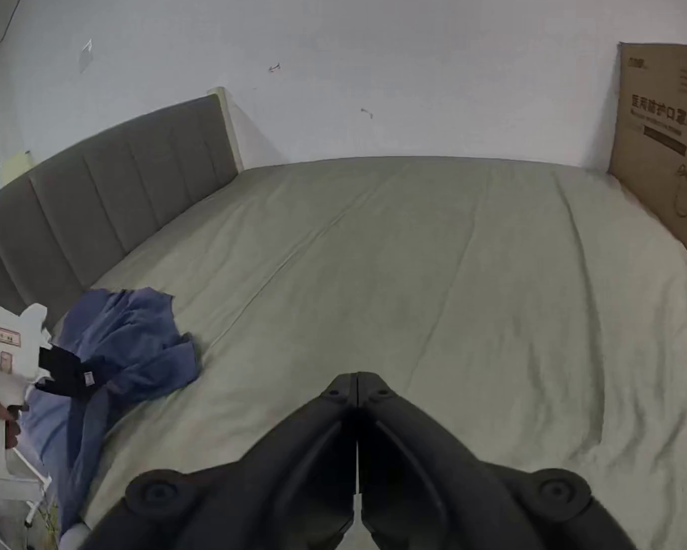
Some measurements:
Is the spot at pixel [504, 204] less than 1000 mm away from where the picture was taken? Return a boolean. Answer: True
How far apart are the spot at pixel [264, 238] and the spot at pixel [572, 116] in real space, point to point? Use mm. Answer: Approx. 1034 mm.
How far is the spot at pixel [264, 238] from me, looking through this camera? Use mm. Answer: Approx. 589 mm.
Now determine: the spot at pixel [336, 321] or the spot at pixel [579, 378], which is farther from the camera? Answer: The spot at pixel [336, 321].
Looking at this photo, what's the depth of the spot at pixel [434, 170]? Use mm. Answer: Approx. 772 mm.
If you stretched a string from the spot at pixel [434, 170] straight to the spot at pixel [312, 461], how long would it be? Use mm. Answer: Approx. 837 mm.
Need to know how much deeper the spot at pixel [572, 116] is than the spot at pixel [312, 461]. Use mm. Answer: Approx. 577 mm.
